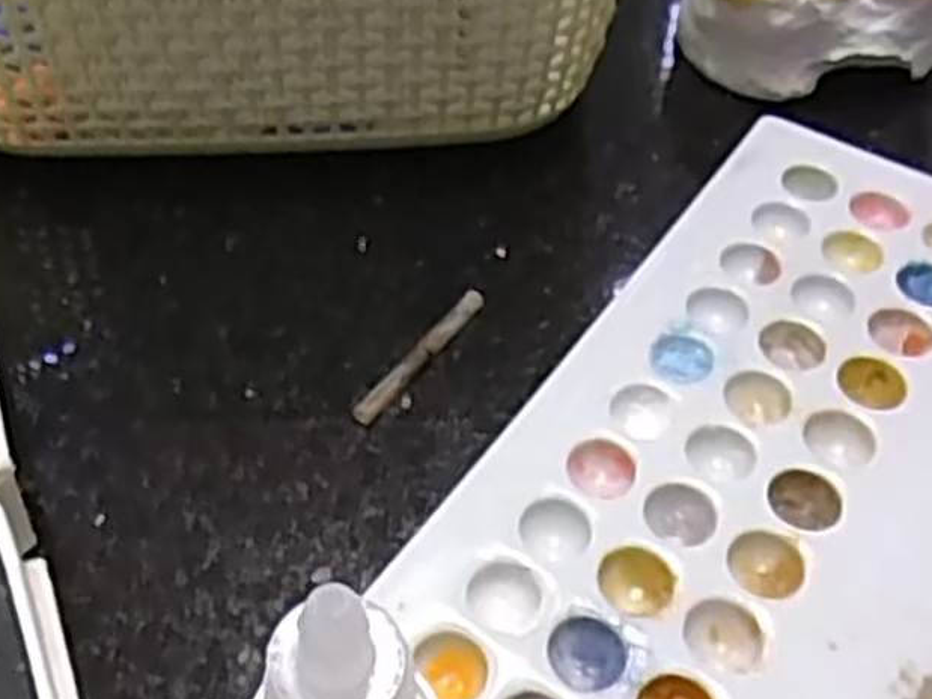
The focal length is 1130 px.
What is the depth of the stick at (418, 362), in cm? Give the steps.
Edge pixels: (481, 294), (355, 423)
True size: about 3.3 cm
Size in the image = sqrt((481 - 355)^2 + (423 - 294)^2) = 180 px
Depth = focal length * true size / size in the image = 1130 * 3.3 / 180 = 20.7 cm
